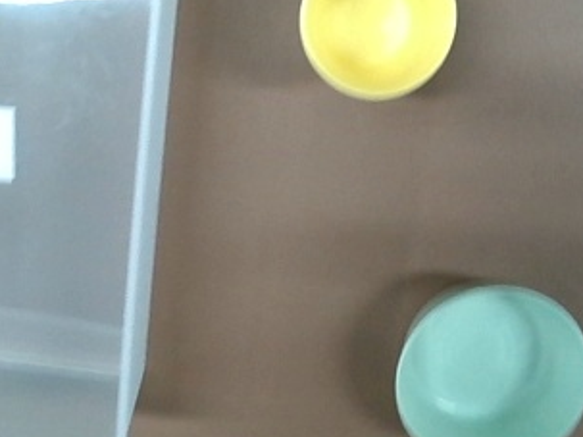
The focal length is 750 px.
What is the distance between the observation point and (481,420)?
1.645 ft

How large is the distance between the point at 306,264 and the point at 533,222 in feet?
0.482

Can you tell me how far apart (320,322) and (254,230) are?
0.247 ft

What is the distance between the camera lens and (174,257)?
0.480 metres

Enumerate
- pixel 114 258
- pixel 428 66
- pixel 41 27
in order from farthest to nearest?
1. pixel 114 258
2. pixel 41 27
3. pixel 428 66

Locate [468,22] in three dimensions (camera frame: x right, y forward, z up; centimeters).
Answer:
(10.6, 44.5, 11.7)

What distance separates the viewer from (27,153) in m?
0.464

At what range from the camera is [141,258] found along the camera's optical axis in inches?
15.80

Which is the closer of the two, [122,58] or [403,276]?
[122,58]

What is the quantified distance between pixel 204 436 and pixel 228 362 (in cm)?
5.7

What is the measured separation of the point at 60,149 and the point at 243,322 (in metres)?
0.160

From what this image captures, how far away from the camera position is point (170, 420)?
50.7 centimetres

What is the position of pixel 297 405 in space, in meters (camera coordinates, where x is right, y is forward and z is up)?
(0.004, 0.504, -0.126)

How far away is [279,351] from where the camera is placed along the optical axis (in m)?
0.494

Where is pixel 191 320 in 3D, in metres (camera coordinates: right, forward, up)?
(-0.066, 0.490, -0.067)

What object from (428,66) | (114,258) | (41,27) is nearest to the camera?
(428,66)

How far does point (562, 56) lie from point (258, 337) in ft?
0.851

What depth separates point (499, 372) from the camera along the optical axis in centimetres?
49.6

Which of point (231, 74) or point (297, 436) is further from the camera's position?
point (297, 436)

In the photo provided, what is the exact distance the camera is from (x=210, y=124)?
460mm

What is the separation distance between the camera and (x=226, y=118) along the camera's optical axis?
18.06 inches

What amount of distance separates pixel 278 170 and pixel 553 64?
0.179 m
